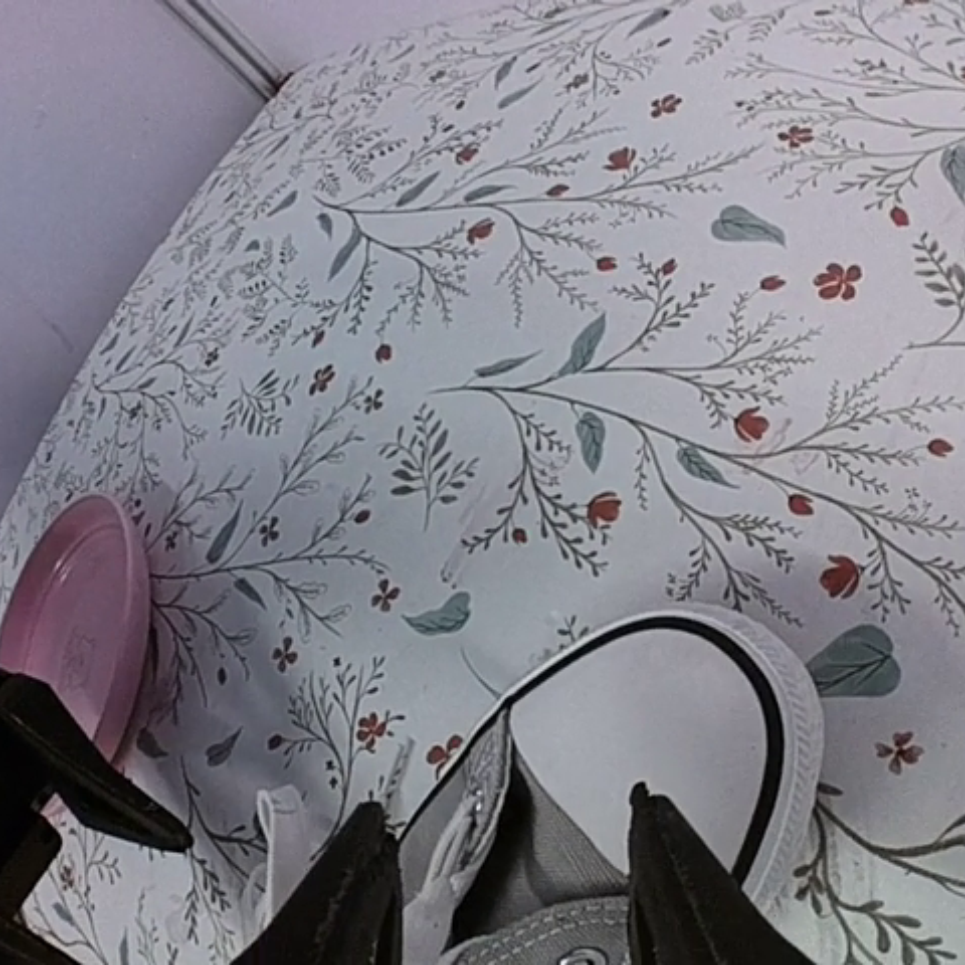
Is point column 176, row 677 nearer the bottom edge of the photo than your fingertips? No.
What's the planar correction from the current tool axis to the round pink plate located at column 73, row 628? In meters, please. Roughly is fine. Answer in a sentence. To center the round pink plate located at column 73, row 628 on the tool axis, the gripper moves 0.27 m to the left and 0.15 m down.
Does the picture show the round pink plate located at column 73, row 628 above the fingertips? Yes.
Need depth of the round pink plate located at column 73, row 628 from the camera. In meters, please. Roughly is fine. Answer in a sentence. Seen from the camera, the round pink plate located at column 73, row 628 lies at a depth of 0.36 m.
